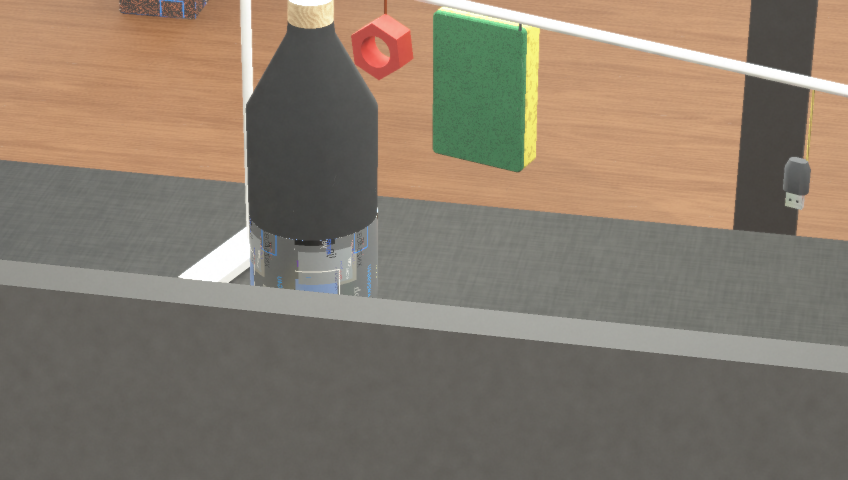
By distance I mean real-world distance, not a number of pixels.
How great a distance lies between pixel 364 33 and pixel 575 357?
836 mm

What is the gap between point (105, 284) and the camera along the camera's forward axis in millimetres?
962

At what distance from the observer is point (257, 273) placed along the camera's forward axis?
1.62 metres

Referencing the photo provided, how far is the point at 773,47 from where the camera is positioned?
2.93 metres

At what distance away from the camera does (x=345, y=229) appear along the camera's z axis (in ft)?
5.22

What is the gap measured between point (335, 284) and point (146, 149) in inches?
81.54

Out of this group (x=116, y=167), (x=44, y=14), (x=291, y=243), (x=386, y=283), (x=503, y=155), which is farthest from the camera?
(x=44, y=14)

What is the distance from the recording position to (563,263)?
6.192ft

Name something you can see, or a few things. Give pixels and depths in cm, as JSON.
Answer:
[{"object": "sponge", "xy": [484, 89], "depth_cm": 172.3}, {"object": "bottle", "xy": [313, 164], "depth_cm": 156.1}]

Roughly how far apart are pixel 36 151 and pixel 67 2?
592 mm

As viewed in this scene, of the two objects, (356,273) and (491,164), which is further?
(491,164)

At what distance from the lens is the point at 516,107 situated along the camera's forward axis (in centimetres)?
171.6

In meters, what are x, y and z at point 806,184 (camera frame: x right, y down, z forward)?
(0.259, -0.038, 1.618)

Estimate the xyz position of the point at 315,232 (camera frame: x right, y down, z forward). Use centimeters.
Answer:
(-7.2, -0.5, 158.5)

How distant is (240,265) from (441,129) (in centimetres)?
21.3

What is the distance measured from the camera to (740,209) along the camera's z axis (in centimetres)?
304.2

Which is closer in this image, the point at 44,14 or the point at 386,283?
the point at 386,283

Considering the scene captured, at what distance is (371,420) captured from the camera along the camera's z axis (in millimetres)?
958
